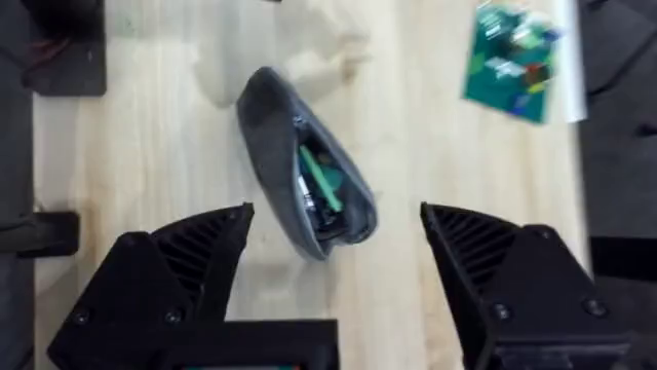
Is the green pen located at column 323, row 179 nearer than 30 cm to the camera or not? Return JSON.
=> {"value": false}
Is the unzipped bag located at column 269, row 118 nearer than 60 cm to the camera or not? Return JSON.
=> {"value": true}
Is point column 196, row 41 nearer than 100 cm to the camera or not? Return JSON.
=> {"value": true}
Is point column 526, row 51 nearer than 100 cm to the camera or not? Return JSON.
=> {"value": true}
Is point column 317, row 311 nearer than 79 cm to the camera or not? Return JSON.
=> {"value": true}
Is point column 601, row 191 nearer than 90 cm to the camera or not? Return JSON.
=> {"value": false}
